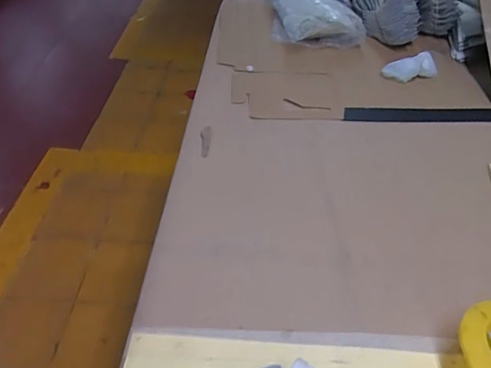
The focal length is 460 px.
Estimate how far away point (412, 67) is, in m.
0.647
